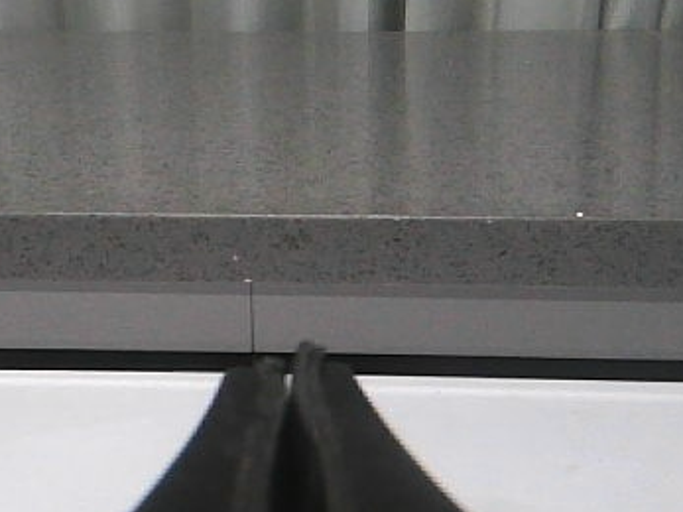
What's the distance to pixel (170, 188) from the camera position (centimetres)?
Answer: 56.9 cm
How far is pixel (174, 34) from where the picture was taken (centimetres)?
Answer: 108.9 cm
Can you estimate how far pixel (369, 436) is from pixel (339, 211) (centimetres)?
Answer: 43.1 cm
